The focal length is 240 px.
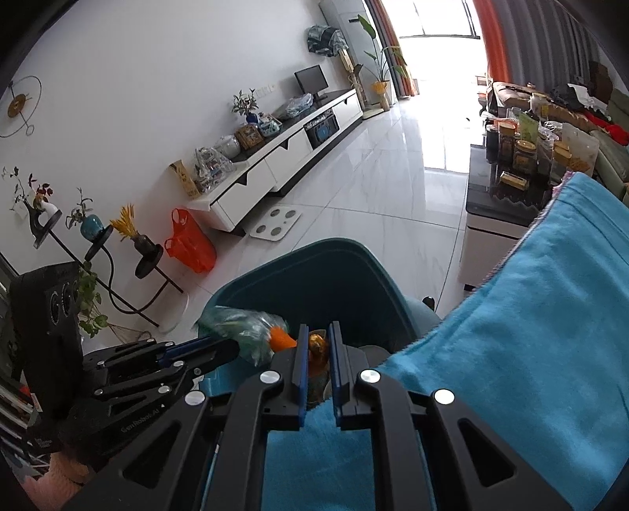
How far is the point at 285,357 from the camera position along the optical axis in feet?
0.316

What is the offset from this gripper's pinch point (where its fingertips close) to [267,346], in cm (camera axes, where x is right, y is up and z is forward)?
(-3.7, -1.6, 3.6)

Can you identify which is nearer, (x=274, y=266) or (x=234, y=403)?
(x=234, y=403)

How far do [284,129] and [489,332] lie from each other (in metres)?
1.830

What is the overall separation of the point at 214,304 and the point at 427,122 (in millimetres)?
2497

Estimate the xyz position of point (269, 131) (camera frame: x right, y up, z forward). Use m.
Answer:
(-0.348, 1.023, 1.522)

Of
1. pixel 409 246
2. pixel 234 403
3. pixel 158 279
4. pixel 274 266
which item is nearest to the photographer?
pixel 234 403

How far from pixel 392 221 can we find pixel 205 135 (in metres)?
1.360

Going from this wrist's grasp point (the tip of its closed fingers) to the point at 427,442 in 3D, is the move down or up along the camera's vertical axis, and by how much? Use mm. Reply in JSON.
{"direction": "down", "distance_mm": 18}

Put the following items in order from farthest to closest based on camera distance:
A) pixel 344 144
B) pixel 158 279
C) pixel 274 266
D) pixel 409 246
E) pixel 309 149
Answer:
pixel 344 144
pixel 309 149
pixel 158 279
pixel 409 246
pixel 274 266

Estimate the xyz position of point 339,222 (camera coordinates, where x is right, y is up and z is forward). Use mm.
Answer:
(121, 275, 1302)

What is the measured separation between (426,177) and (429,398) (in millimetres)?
1557

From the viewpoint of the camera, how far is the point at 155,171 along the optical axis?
1.169 metres

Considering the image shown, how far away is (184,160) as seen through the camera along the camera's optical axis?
1300 mm

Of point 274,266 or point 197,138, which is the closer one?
point 274,266

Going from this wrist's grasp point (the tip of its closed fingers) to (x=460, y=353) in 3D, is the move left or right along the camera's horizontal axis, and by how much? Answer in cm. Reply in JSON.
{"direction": "right", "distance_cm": 7.1}

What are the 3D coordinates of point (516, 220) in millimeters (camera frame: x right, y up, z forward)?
(536, 141, 477)

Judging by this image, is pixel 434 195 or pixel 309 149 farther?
pixel 309 149

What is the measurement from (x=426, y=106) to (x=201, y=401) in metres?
3.177

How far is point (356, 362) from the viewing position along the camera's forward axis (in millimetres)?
89

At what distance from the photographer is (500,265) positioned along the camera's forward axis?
0.410 ft

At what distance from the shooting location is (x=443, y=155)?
143.9 centimetres

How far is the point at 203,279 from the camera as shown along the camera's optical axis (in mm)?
1402

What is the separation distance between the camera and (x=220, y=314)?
0.570 ft

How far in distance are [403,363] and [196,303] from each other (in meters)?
1.399

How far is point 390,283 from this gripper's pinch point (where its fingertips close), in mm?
106

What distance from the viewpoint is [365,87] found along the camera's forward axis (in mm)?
2189
